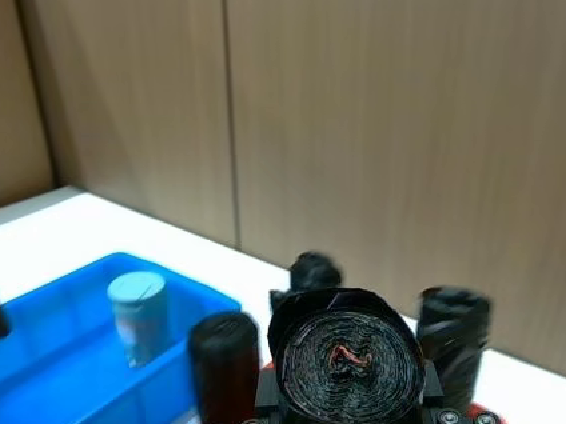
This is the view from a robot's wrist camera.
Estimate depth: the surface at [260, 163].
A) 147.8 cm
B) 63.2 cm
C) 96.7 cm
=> B
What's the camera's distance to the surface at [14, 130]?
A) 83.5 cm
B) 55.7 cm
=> A
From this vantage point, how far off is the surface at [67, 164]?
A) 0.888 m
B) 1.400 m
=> A
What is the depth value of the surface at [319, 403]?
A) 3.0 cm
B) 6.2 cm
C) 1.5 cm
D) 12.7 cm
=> D
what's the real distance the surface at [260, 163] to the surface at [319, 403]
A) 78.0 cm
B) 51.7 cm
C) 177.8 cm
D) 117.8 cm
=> B
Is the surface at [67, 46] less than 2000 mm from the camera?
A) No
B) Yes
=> B
